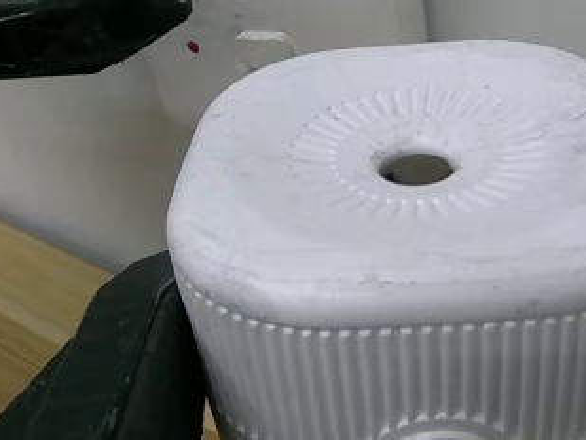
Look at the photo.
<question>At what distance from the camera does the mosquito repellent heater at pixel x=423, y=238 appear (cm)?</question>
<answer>approximately 7.0 cm</answer>
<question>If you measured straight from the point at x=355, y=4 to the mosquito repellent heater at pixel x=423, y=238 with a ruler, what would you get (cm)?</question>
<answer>approximately 14.3 cm</answer>
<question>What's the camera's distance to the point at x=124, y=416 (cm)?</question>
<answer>approximately 6.7 cm</answer>
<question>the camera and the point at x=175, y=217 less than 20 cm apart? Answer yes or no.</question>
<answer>yes</answer>
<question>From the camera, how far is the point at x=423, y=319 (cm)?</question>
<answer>approximately 6.5 cm</answer>
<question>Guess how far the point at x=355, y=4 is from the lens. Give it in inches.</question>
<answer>approximately 7.9 in</answer>
